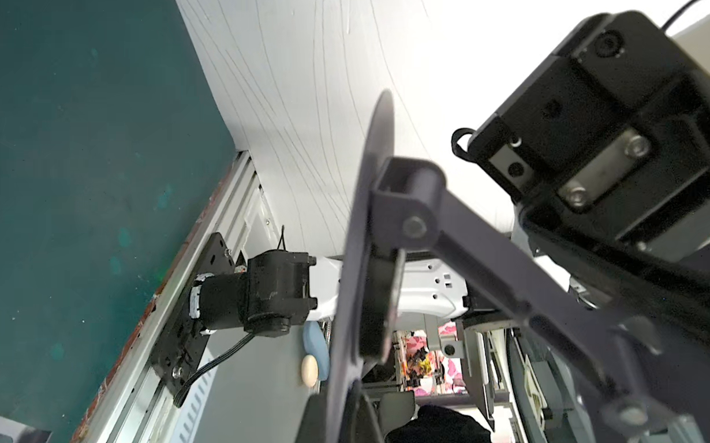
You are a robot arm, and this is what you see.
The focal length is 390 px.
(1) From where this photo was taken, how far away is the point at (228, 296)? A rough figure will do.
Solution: 0.46 m
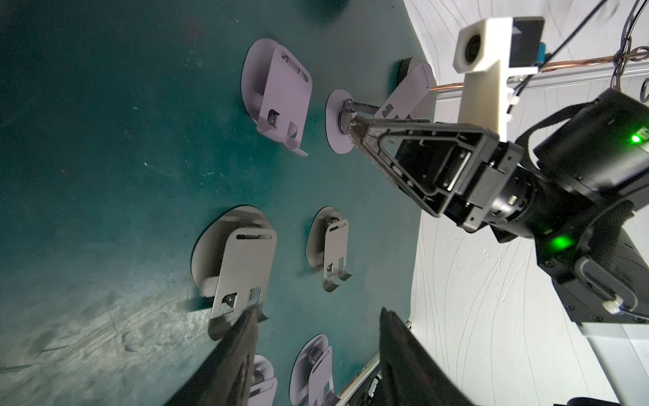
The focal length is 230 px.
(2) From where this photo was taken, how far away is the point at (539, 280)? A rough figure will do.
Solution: 0.58 m
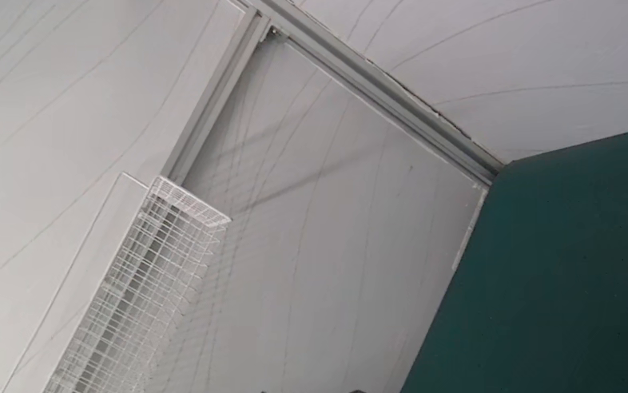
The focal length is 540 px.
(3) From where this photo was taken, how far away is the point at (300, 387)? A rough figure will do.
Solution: 0.69 m
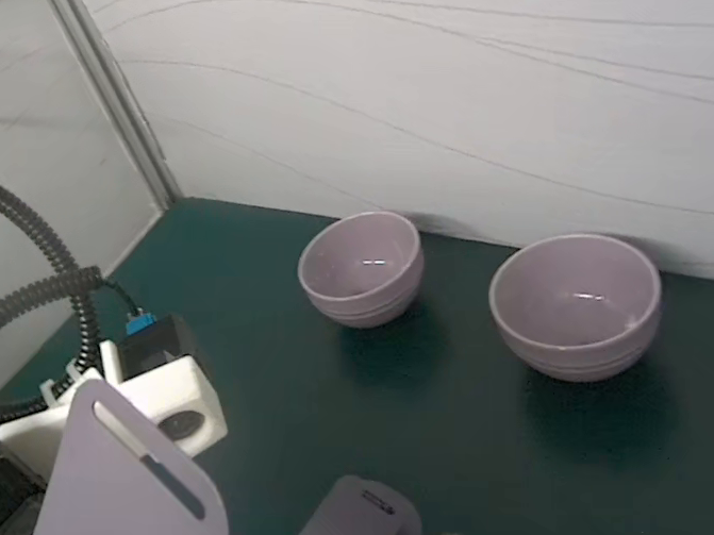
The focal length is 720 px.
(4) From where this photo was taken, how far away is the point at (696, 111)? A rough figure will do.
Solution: 0.56 m
